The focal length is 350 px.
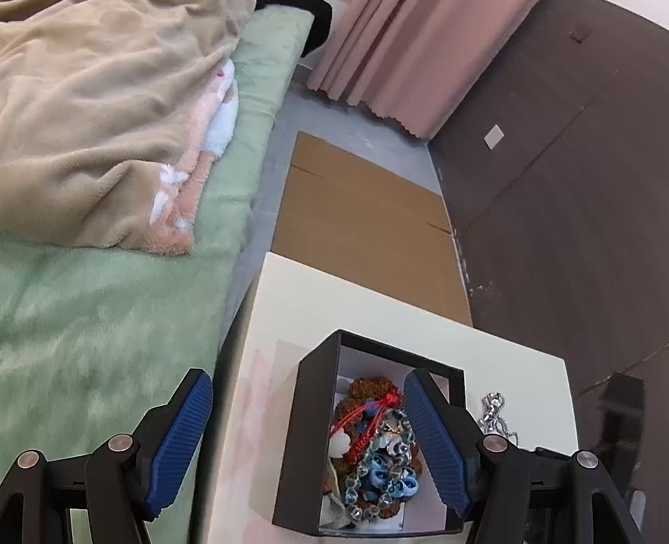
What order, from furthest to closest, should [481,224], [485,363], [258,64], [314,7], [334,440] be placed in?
1. [481,224]
2. [314,7]
3. [258,64]
4. [485,363]
5. [334,440]

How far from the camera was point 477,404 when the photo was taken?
0.971 ft

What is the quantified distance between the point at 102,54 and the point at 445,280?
3.624ft

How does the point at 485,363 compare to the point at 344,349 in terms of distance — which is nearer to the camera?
the point at 344,349

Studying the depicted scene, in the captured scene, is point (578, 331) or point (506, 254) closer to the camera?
point (578, 331)

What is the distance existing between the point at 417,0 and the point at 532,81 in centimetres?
55.5

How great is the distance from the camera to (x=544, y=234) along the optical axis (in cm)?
88.9

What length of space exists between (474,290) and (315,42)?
1.045 meters

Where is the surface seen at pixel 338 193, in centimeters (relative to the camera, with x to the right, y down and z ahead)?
(1.6, -26.0, 112.2)

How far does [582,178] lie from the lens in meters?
0.788

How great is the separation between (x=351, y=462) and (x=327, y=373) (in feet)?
0.189

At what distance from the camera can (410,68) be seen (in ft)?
4.337

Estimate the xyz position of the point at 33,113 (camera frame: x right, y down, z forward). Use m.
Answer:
(-0.211, -0.118, 0.155)

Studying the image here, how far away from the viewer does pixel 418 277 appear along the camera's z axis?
1071 mm

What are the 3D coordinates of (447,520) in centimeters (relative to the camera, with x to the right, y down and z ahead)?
(7.6, 15.5, 16.8)

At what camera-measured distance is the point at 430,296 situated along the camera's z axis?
41.15 inches

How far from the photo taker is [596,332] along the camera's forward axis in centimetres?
64.5

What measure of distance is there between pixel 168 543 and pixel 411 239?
1126 mm

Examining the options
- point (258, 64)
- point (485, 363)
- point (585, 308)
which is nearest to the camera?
point (485, 363)

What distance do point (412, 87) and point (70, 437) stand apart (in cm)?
167.4

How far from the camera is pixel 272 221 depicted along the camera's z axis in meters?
0.921

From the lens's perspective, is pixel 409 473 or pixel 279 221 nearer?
pixel 409 473

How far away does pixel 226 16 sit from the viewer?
402 mm
